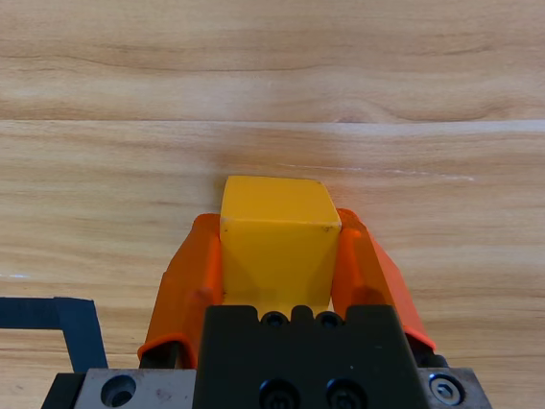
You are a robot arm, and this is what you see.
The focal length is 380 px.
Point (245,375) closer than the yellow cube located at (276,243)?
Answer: yes
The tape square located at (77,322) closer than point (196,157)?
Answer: no
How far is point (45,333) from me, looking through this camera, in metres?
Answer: around 0.189m
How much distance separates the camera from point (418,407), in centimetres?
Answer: around 6.3cm
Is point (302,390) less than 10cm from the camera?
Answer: yes
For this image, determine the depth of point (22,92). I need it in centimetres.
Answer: around 14.0cm
